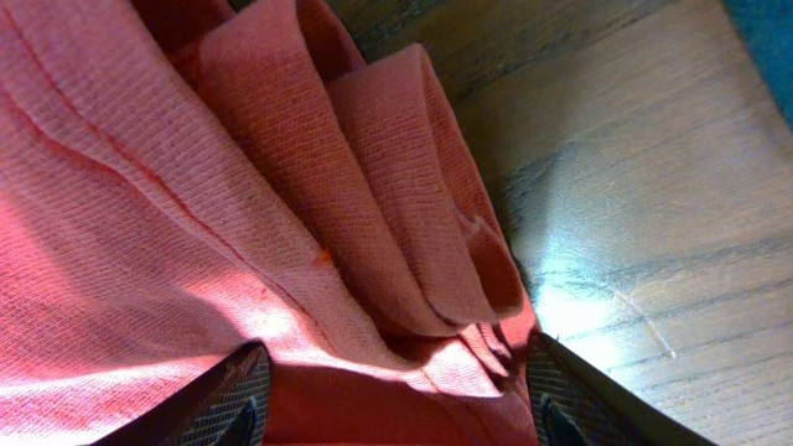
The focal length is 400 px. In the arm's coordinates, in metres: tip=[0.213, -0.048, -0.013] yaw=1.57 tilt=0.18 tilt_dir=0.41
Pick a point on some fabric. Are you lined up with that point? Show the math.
Fabric: at (243, 202)
Where the gripper would land: (392, 368)
Gap right in the image ≈ -0.024 m
Gap up in the image ≈ 0.049 m
Image right, in the arm's axes = (cos(yaw), sin(yaw)) = (cos(1.57), sin(1.57)) = (0.001, 1.000)
Image up, in the arm's axes = (-sin(yaw), cos(yaw)) = (-1.000, 0.001)
Move = gap right × image right + gap up × image up = -0.024 × (0.001, 1.000) + 0.049 × (-1.000, 0.001) = (-0.049, -0.024) m
New position = tip + move = (0.213, -0.048) + (-0.049, -0.024) = (0.164, -0.072) m
Length of the move = √((-0.049)² + (-0.024)²) = 0.055 m
Lined up (within 0.02 m)? 0.055 ≥ 0.02, so no
